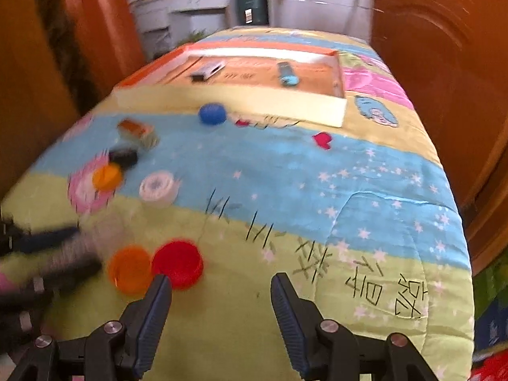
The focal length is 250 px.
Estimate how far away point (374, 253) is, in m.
0.14
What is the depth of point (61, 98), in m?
0.30
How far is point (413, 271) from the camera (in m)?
0.13
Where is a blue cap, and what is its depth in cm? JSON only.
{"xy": [213, 114], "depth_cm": 24.3}
